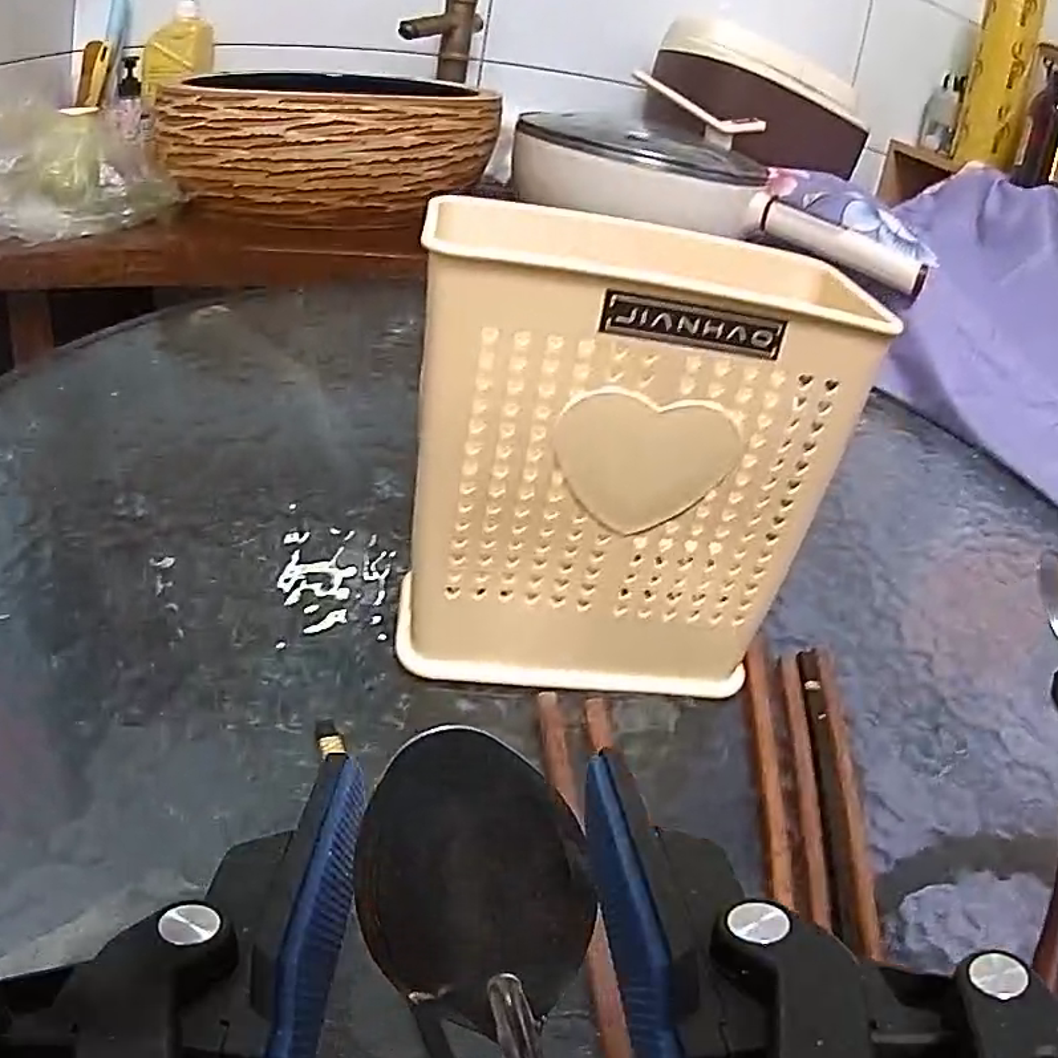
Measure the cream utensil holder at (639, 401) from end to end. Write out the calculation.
Actual size ≈ 17.0 cm
Endpoints: (635, 691), (665, 227)
Apparent size = √((665 - 635)² + (691 - 227)²) = 465 px
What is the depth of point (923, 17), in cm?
98.0
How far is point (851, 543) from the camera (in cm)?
41.6
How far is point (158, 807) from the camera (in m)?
0.234
